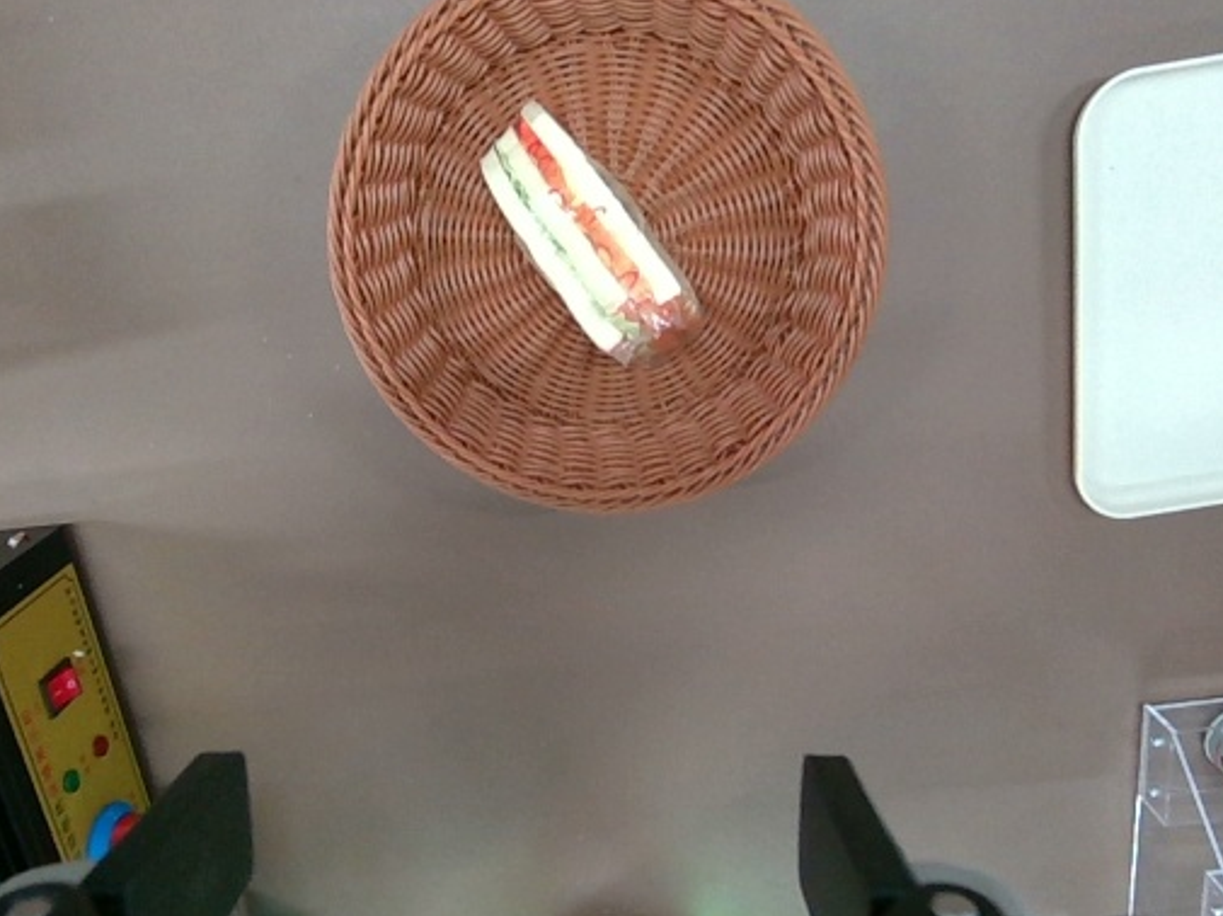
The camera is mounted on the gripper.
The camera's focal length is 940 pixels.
The true width of the sandwich at pixel (587, 231) is 54 millimetres.
From the lens, the reddish-brown wicker basket at pixel (427, 359) is about 539 millimetres away.
